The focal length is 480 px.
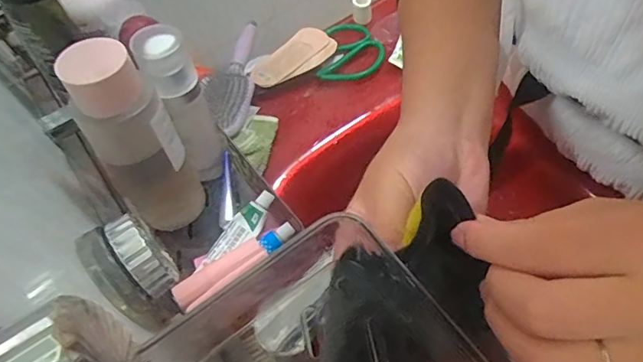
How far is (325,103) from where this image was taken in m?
0.667

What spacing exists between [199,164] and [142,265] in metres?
0.140

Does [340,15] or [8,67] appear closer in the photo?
[8,67]

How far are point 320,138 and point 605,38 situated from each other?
1.413ft

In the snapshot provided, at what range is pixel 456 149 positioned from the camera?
0.276 meters

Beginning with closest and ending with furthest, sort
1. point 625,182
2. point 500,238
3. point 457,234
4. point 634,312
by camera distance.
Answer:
point 634,312 < point 500,238 < point 457,234 < point 625,182

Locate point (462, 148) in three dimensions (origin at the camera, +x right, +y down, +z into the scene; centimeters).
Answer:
(8.3, -1.9, 27.8)

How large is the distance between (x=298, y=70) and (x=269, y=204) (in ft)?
1.123

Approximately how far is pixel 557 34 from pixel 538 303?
19.4cm

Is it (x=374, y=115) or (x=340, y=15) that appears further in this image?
(x=340, y=15)

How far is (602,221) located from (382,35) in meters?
0.574

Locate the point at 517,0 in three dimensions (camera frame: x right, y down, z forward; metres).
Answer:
(0.130, -0.120, 0.305)

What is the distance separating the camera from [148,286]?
0.926 feet

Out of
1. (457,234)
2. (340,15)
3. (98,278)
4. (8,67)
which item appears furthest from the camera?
(340,15)

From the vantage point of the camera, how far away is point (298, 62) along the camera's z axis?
0.678m

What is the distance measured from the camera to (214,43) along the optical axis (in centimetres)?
113.6

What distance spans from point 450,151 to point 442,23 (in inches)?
4.27

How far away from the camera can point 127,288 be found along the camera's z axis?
296mm

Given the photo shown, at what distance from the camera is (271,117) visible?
64.4 cm

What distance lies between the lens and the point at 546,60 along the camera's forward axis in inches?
12.56

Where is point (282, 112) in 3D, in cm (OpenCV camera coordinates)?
(-5.2, -9.3, 65.2)

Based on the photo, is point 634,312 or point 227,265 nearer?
point 634,312

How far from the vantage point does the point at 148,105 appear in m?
0.310
